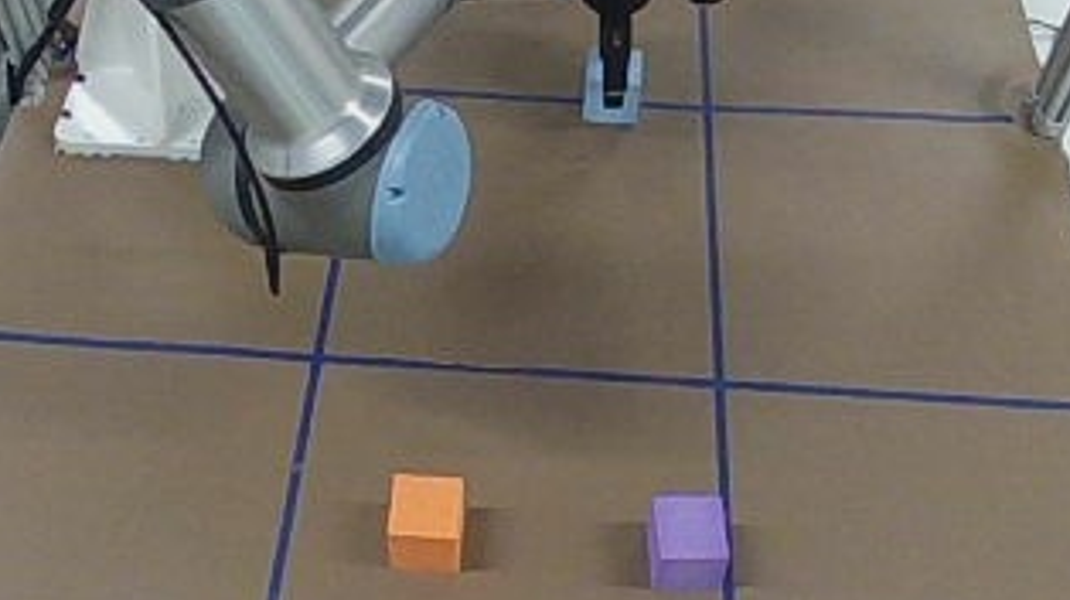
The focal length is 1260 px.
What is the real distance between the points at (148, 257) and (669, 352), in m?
0.553
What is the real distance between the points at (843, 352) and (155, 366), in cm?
68.3
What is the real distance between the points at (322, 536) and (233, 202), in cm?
33.5
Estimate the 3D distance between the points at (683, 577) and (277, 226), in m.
0.463
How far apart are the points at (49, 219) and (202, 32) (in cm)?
65.6
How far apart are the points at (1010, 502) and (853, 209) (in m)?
0.380
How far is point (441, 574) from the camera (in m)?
1.113
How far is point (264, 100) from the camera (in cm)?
81.4
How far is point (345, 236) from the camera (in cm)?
89.9
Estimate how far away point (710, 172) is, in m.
1.398
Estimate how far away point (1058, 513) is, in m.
1.150
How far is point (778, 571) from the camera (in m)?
1.117
